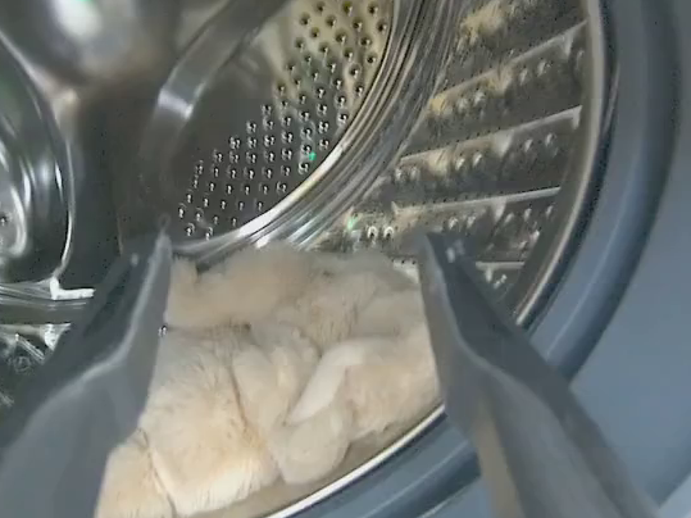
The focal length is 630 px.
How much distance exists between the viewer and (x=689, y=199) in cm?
18.7

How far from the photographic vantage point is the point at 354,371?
31.7 cm

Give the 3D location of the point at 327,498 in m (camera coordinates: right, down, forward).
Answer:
(-0.010, 0.111, 0.301)

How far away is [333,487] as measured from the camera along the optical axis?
0.30 m

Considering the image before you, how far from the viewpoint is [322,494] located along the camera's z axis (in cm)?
30.2

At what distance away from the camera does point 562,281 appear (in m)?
0.25

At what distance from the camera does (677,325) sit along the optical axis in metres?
0.21

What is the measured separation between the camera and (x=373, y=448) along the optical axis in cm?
30.8

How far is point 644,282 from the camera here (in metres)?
0.22

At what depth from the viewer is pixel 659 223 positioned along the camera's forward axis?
204 millimetres
